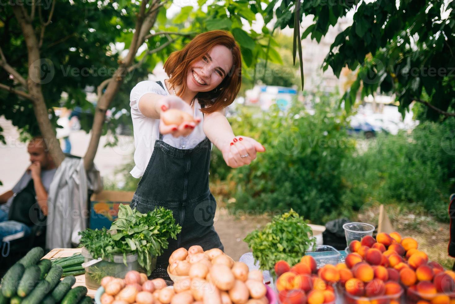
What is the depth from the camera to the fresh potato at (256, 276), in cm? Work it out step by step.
Edge pixels: (247, 277), (263, 277)
True size across the view ~ 5.7 cm
Size in the image = 263 - 247 = 16 px
Focal length ~ 330 px
Distance from the camera = focal length * true size / size in the image = 330 * 5.7 / 16 = 117.6 cm
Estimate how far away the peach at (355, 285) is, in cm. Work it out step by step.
Edge pixels: (344, 287), (364, 287)
True size across the view ~ 6.3 cm
Size in the image = 364 - 344 = 20 px
Distance from the camera = focal length * true size / size in the image = 330 * 6.3 / 20 = 104.0 cm
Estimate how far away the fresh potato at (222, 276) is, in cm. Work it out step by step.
Edge pixels: (222, 264), (222, 290)
True size across the view ~ 8.6 cm
Size in the image = 290 - 264 = 26 px
Distance from the camera = focal length * true size / size in the image = 330 * 8.6 / 26 = 109.2 cm
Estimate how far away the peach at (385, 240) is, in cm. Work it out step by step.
Edge pixels: (376, 234), (392, 242)
True size across the view ~ 7.1 cm
Size in the image = sqrt((392 - 376)**2 + (242 - 234)**2) = 18 px
Distance from the camera = focal length * true size / size in the image = 330 * 7.1 / 18 = 130.2 cm
